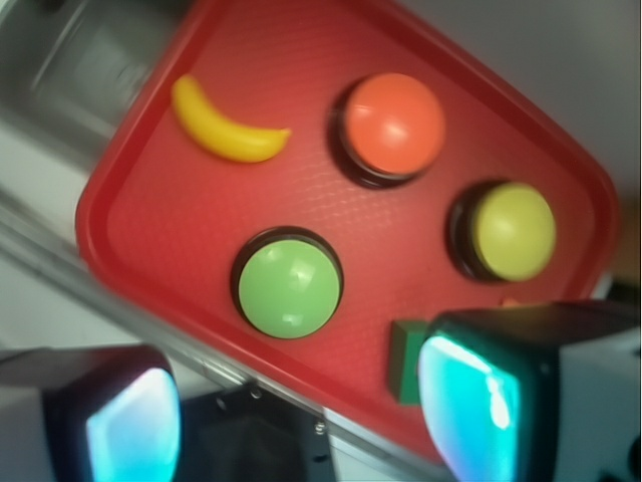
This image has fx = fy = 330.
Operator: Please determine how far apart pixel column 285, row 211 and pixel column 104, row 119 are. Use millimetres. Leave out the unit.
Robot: 142
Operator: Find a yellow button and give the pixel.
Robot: column 513, row 230
